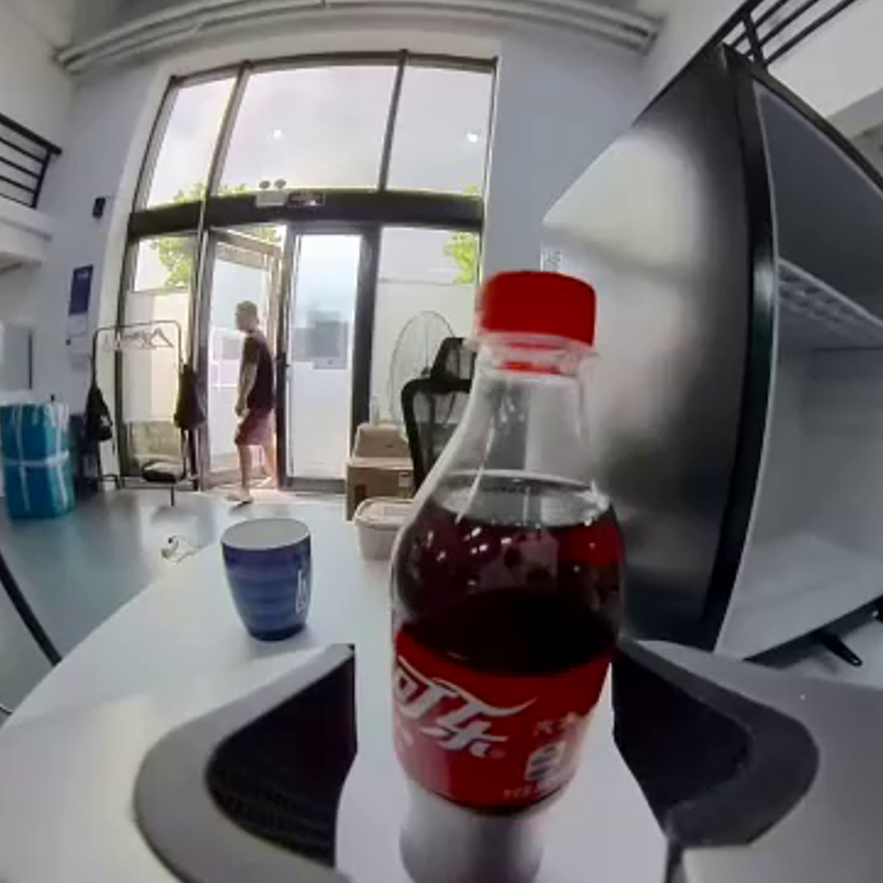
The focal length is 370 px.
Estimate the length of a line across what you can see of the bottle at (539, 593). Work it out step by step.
Actual span ~ 6.5 cm
Opposite edges: (395, 593), (620, 593)
Span in pixels = 620 - 395 = 225 px
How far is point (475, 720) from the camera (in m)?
0.095
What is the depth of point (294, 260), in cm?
278.0
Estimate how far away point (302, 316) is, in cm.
291.1
